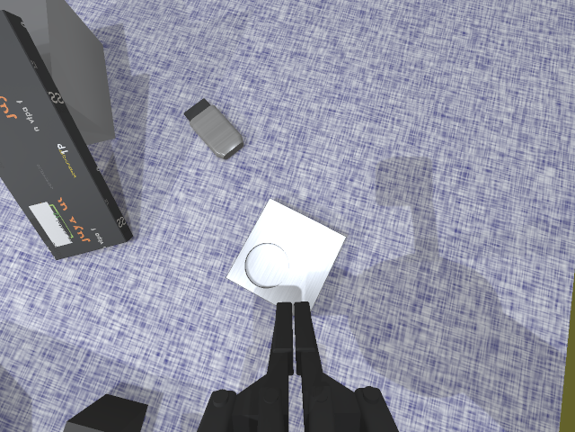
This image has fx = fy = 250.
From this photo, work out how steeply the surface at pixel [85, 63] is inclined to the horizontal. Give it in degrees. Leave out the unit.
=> 90
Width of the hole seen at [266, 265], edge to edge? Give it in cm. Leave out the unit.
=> 3.1
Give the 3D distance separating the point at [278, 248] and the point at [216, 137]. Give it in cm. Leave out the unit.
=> 10.1
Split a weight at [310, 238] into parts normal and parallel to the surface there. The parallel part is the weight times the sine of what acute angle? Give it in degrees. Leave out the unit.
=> 0
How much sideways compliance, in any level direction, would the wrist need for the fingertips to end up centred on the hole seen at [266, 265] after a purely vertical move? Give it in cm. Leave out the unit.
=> 3.0
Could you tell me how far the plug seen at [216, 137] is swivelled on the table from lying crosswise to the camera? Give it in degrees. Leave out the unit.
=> 49
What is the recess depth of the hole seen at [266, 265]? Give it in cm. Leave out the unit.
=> 0.4
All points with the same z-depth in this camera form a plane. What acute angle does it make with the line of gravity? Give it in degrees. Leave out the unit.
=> 79
